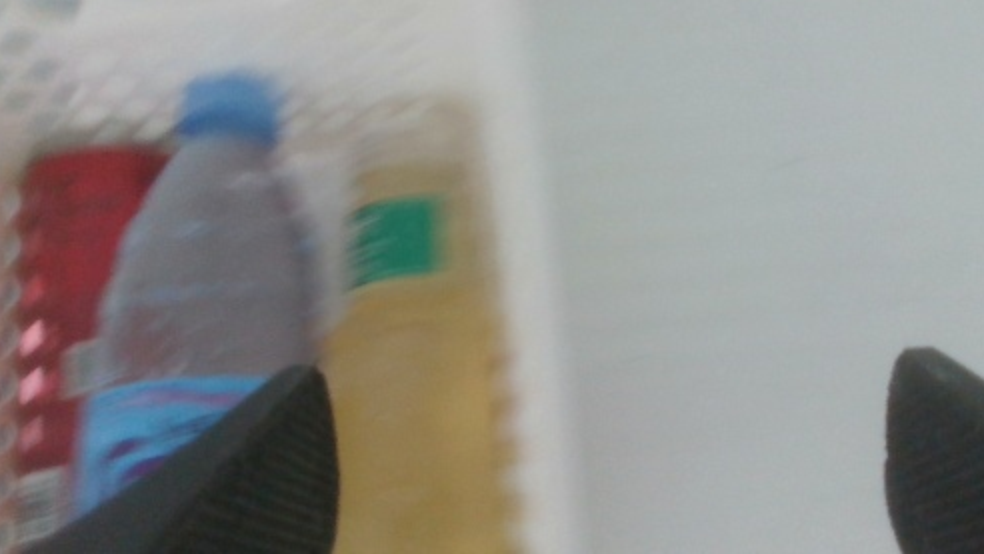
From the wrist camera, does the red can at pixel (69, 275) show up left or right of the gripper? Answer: left
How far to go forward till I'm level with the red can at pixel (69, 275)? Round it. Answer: 0.18 meters
